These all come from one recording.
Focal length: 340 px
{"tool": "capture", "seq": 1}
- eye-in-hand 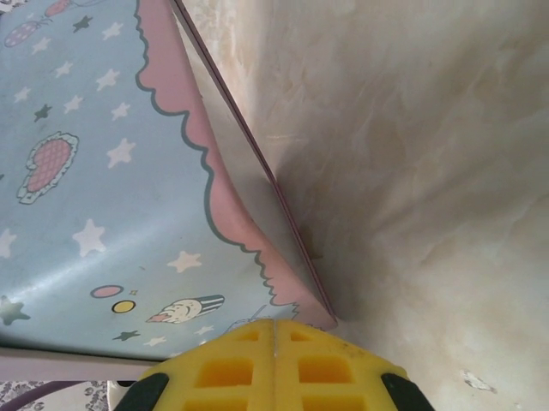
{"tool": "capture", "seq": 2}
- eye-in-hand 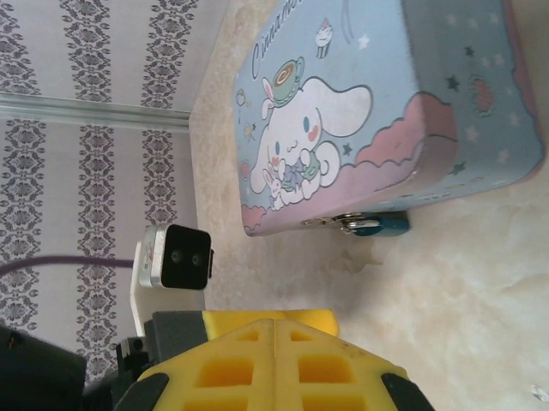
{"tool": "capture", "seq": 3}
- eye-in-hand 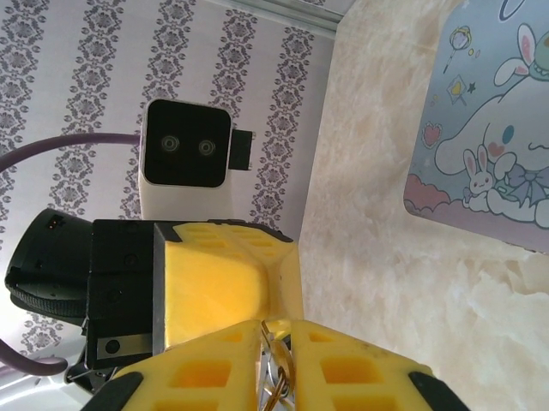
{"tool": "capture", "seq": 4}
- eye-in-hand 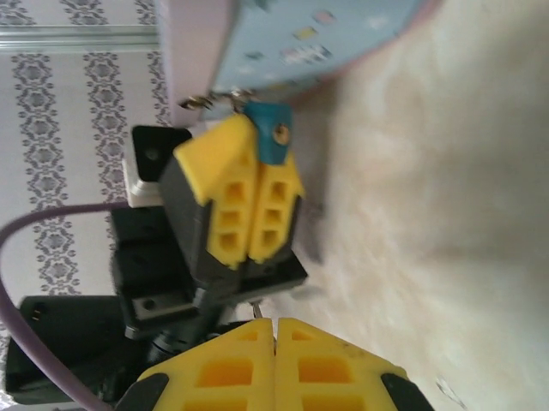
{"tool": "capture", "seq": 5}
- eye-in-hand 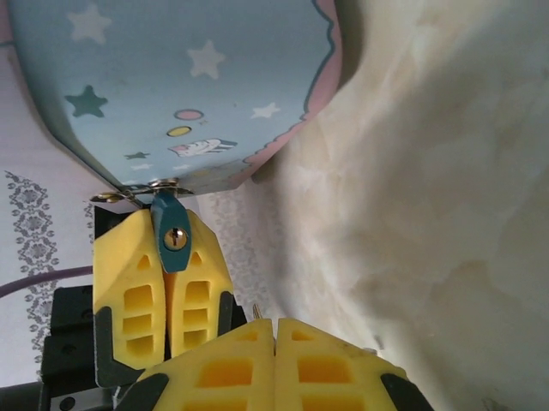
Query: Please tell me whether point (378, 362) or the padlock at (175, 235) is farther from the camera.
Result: The padlock at (175, 235).
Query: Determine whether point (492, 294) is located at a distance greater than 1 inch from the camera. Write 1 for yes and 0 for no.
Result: 1
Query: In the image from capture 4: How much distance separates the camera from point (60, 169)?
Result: 27.5 inches.
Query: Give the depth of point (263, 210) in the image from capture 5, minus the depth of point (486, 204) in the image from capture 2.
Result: 1.3 inches.
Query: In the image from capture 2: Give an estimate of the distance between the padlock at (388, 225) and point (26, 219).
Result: 28.8 inches.
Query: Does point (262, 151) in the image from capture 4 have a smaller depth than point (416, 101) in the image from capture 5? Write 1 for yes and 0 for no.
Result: 0
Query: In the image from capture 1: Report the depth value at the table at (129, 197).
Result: 2.6 inches.
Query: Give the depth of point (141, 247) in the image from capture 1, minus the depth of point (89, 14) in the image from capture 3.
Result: -23.8 inches.
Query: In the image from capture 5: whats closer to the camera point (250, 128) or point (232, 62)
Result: Point (232, 62).
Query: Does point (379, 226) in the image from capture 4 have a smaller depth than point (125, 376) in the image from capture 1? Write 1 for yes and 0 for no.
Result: 0
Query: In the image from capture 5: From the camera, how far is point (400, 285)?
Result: 3.3 inches.
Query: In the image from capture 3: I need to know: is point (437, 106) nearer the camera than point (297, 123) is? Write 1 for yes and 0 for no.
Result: 1
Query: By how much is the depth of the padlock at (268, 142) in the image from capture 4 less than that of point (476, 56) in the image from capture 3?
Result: 1.5 inches.
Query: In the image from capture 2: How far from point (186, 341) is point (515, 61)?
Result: 7.3 inches.
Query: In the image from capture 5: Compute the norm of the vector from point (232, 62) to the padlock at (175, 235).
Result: 3.0 inches.
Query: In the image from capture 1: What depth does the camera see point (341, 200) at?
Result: 7.2 inches.
